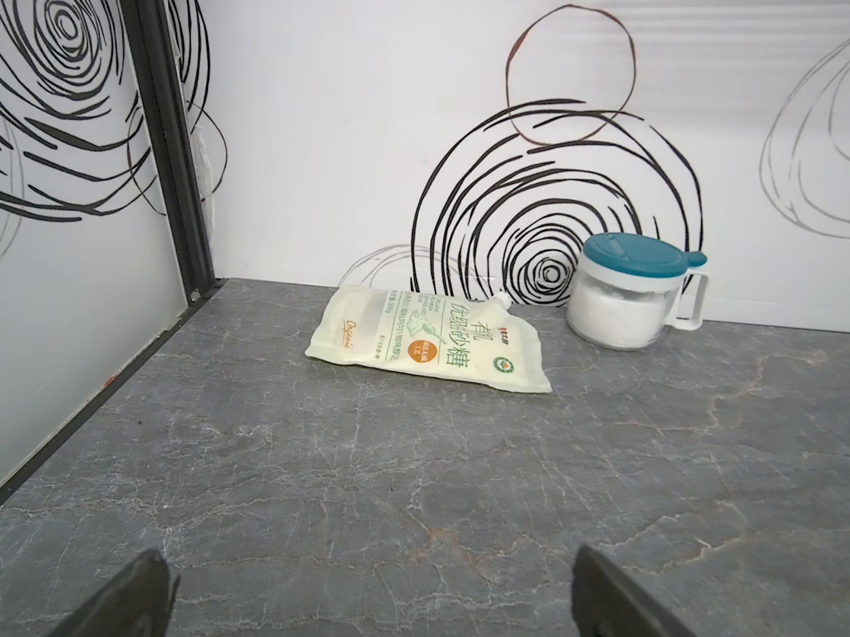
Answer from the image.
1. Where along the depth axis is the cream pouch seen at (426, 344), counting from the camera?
~385 mm
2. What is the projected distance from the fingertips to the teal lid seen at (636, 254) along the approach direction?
~302 mm
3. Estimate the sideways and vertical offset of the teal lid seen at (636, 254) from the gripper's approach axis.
Right 238 mm; down 32 mm
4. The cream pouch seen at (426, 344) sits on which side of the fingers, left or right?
Right
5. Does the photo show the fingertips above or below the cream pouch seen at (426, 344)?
Below
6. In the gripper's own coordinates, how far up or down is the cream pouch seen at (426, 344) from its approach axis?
Down 101 mm
